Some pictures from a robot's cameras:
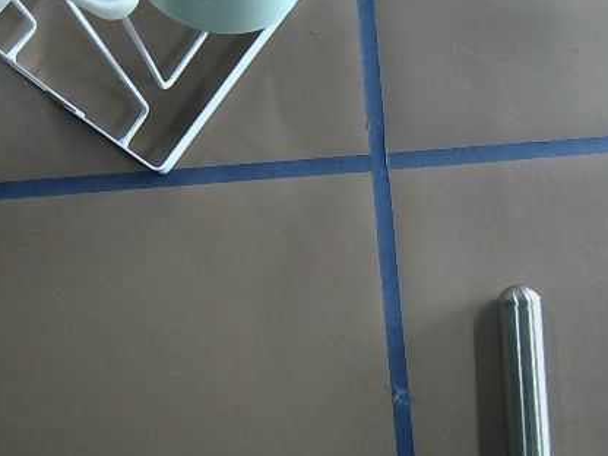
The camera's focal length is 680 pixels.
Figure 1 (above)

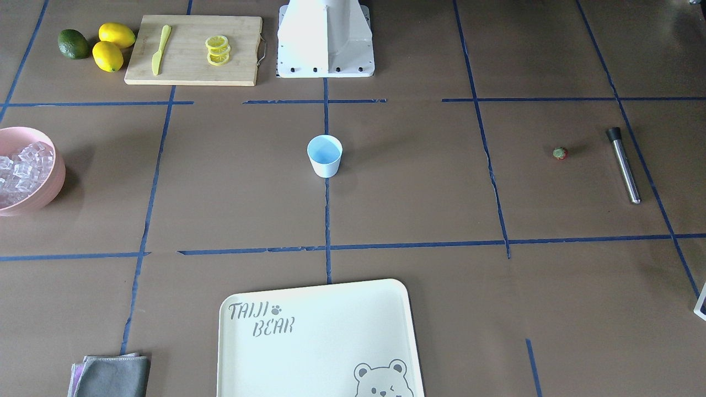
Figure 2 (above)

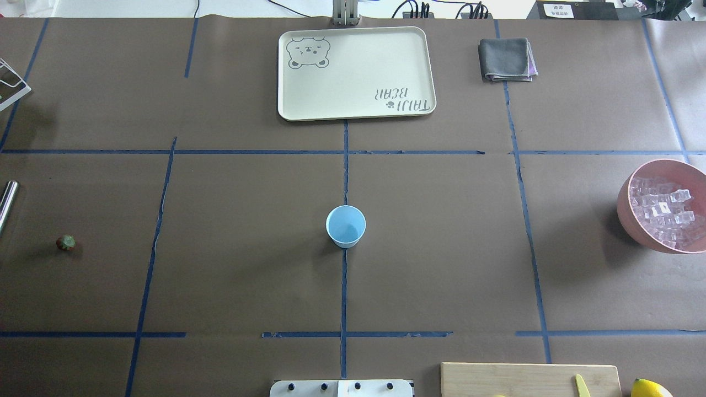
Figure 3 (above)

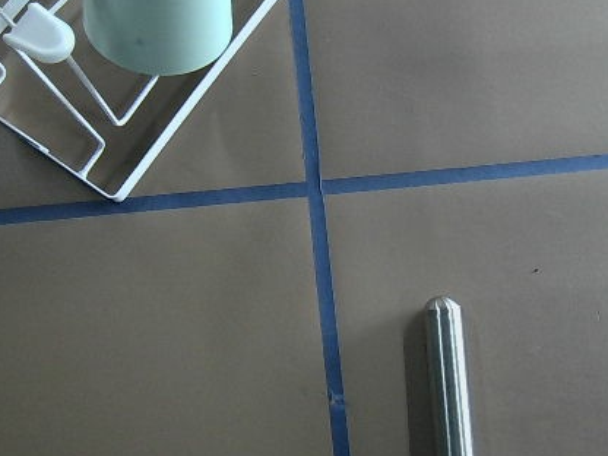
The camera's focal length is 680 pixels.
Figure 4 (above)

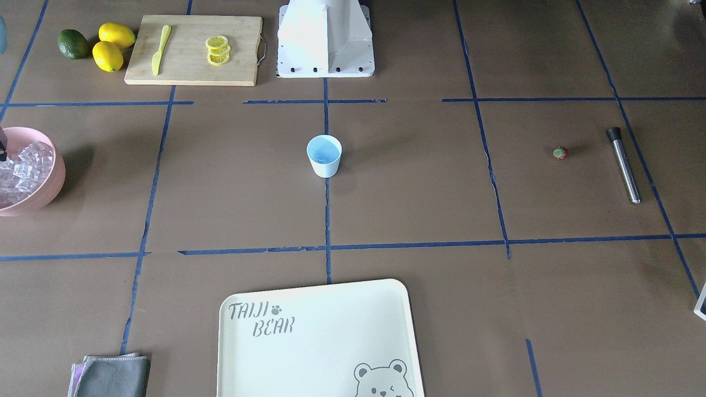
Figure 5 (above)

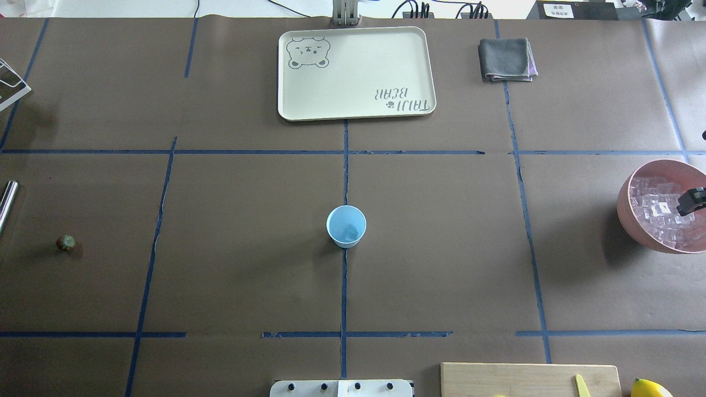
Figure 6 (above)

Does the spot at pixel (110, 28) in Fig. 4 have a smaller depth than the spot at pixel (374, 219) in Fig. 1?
Yes
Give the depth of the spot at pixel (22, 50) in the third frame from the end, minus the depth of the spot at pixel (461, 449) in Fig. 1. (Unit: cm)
-8.7 centimeters
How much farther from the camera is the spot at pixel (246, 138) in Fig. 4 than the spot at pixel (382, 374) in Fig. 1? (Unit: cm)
6.0 centimeters
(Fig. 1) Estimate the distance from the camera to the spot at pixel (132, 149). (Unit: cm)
38.8 centimeters
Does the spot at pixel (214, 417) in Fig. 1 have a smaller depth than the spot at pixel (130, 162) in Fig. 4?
Yes
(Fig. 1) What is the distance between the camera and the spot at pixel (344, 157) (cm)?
39.0 centimeters
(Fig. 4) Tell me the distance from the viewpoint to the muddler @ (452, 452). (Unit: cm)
39.4 centimeters
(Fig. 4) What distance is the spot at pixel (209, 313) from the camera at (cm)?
42.2 centimeters
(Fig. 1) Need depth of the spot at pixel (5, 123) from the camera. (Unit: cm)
39.0 centimeters
